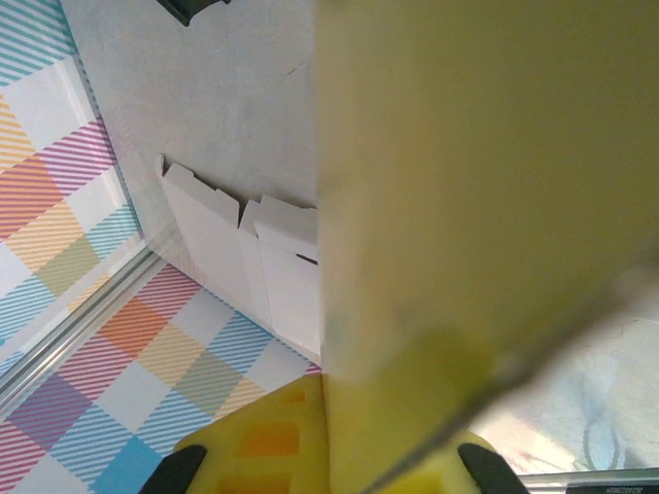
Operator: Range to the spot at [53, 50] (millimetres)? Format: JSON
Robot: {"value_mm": 417}
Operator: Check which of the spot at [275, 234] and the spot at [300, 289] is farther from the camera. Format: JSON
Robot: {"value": "spot at [300, 289]"}
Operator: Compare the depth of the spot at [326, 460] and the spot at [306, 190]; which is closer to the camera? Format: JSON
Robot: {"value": "spot at [326, 460]"}
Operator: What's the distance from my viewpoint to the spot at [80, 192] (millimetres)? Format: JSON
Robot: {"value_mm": 560}
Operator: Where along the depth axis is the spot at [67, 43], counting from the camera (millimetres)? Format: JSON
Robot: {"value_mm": 425}
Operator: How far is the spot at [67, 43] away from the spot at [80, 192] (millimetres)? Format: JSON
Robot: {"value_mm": 206}
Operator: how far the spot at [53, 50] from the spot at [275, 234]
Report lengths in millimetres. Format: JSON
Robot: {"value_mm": 304}
